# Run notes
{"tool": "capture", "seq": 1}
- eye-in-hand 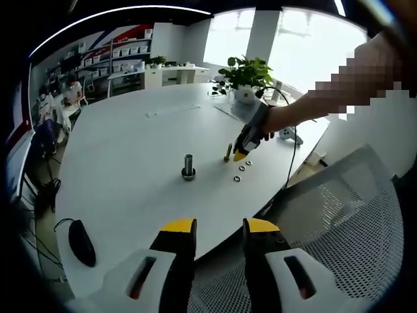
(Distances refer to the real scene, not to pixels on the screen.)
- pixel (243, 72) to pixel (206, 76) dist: 116 inches
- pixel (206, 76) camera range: 128 inches
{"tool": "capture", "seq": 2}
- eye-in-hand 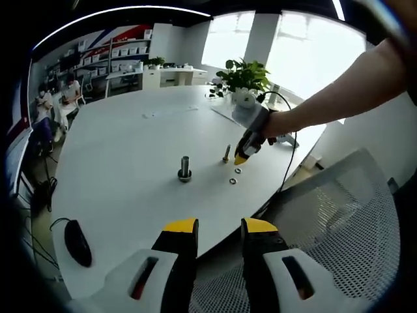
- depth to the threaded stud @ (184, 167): 12 inches
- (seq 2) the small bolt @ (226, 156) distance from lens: 16 inches
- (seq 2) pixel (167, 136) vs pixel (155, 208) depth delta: 8 inches
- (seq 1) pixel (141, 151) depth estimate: 15 inches
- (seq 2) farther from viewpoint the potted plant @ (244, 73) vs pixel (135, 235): the potted plant @ (244, 73)
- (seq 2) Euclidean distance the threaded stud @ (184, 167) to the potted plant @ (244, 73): 35 inches
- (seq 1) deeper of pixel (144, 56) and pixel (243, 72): pixel (144, 56)
